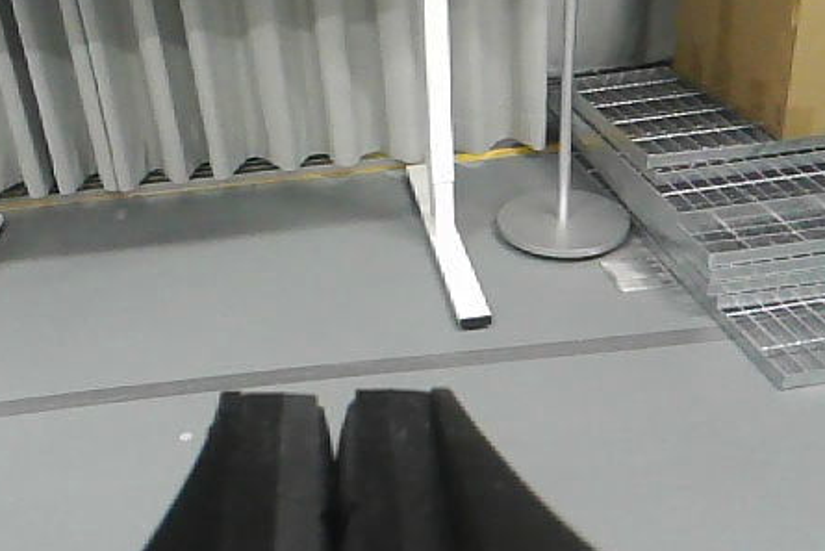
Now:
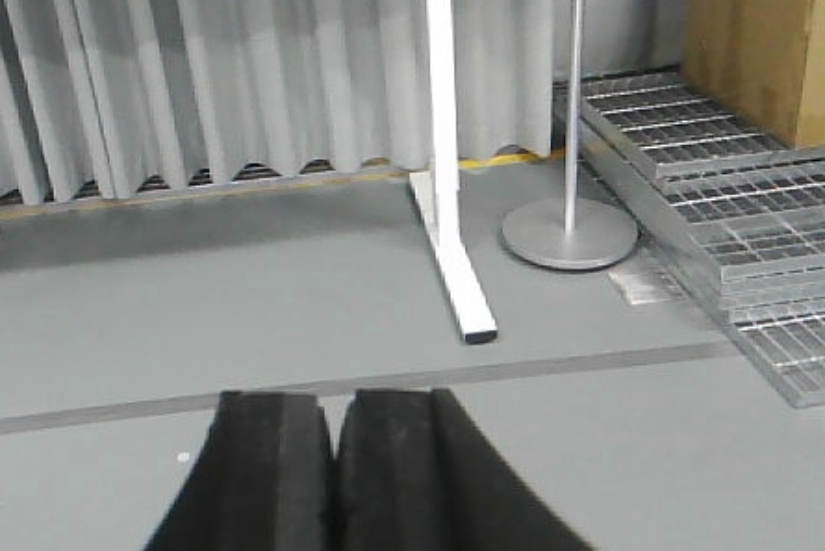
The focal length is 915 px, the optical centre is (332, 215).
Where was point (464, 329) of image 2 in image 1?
[459, 315]
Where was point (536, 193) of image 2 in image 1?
[531, 185]
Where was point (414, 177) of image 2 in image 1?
[411, 169]
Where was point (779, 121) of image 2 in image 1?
[768, 113]
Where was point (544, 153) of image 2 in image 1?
[539, 146]
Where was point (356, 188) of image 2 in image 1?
[355, 180]
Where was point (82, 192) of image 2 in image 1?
[86, 184]
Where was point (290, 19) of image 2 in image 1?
[289, 14]
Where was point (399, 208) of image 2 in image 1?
[397, 200]
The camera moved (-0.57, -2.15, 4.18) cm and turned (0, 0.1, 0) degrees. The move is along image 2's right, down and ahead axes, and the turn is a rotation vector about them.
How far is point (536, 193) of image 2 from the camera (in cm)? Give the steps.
Same point in image 1: (531, 185)
Lens distortion: small
With the camera's turn undone = (531, 185) rotated by (0, -0.1, 0) degrees = (529, 185)
Shift in y = 185 - 193 = -8 px, too small to triangulate
Depth: about 214.9 cm
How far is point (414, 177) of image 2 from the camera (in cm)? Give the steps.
Same point in image 1: (411, 169)
Lens distortion: small
With the camera's turn undone = (411, 169) rotated by (0, -0.1, 0) degrees = (409, 169)
Shift in y = 169 - 177 = -8 px, too small to triangulate
Depth: about 223.6 cm
